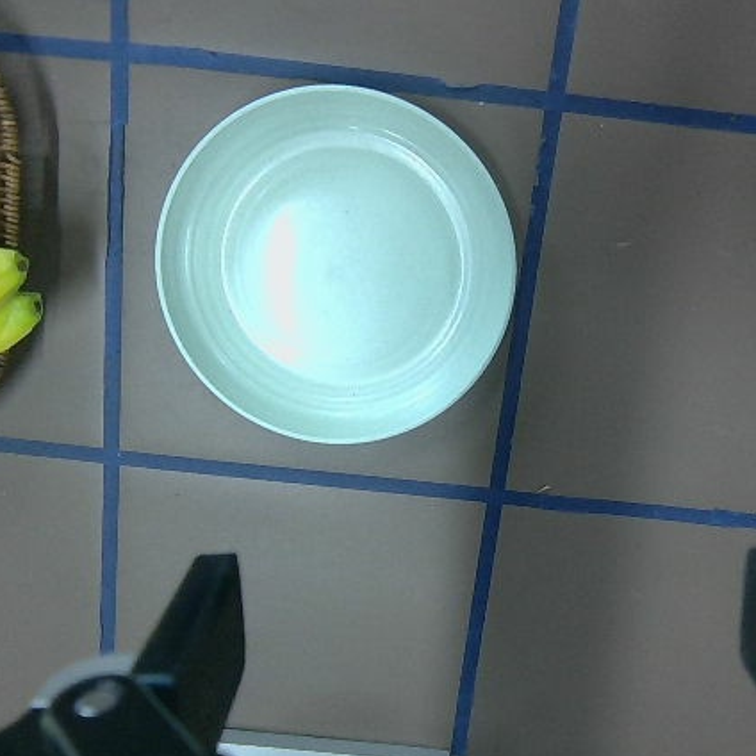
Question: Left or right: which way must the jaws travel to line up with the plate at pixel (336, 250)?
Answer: left

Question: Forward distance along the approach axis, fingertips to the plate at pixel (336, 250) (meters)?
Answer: 0.323

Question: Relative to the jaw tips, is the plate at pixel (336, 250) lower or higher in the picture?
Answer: higher

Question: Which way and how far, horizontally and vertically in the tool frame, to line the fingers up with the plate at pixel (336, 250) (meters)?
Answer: left: 0.072; up: 0.037

